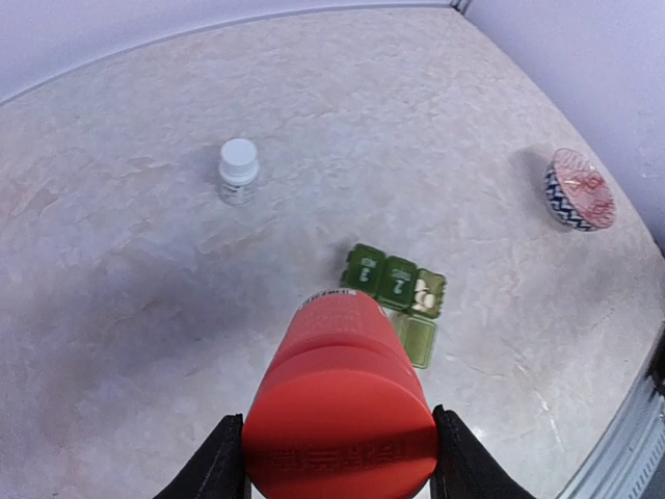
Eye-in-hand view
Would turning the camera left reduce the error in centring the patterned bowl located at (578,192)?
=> no
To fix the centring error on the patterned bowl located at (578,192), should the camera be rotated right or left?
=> right
